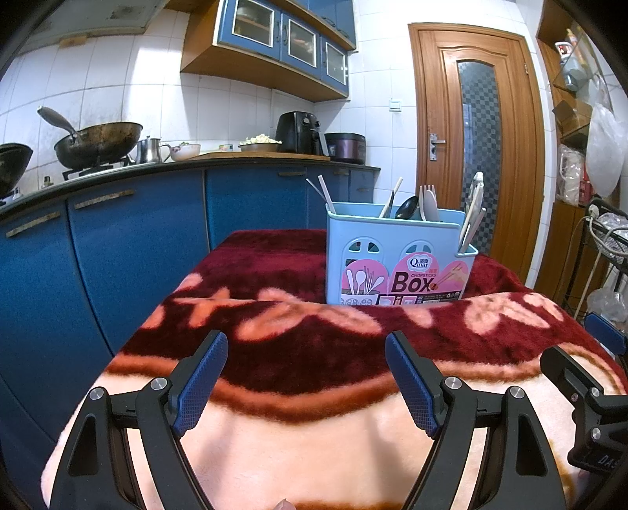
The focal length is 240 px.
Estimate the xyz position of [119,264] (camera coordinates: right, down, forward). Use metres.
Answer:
(-0.446, -0.009, 0.444)

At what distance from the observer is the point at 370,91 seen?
4.278 feet

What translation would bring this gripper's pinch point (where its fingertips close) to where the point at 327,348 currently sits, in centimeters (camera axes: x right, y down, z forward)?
(1.6, 3.3, 6.7)

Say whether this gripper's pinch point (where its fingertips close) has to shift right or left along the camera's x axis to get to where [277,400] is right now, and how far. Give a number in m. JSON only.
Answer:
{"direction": "left", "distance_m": 0.021}

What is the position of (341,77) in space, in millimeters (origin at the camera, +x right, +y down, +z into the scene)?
(224, -1297, 1263)

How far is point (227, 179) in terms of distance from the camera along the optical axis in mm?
648

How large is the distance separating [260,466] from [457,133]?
165.9 cm

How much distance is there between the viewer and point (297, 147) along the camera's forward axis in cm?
113.3

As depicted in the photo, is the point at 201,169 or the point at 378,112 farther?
the point at 378,112

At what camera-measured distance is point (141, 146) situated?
27.61 inches

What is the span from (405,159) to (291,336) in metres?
1.526

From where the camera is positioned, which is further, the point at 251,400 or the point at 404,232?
the point at 404,232

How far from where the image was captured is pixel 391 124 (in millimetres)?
1325

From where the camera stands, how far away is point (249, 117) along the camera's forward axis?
1172 mm

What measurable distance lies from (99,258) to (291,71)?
1.215m

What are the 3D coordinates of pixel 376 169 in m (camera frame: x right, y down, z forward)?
(0.452, -0.655, 1.470)

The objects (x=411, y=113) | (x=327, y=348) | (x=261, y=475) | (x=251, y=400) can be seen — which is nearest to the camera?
(x=261, y=475)

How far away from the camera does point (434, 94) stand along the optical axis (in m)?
1.077

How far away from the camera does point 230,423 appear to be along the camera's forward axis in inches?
5.00

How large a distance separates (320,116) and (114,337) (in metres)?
1.837

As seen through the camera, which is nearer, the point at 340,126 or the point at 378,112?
the point at 378,112

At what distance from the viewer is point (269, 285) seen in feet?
1.081

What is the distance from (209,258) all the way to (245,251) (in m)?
0.066

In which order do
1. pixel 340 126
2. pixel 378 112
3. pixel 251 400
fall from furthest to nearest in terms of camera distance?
pixel 340 126 > pixel 378 112 > pixel 251 400

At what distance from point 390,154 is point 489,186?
68.1 cm

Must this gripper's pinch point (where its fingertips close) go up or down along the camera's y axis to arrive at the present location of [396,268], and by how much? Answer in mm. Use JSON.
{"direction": "up", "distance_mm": 35}

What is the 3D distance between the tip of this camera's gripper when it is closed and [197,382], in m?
0.069
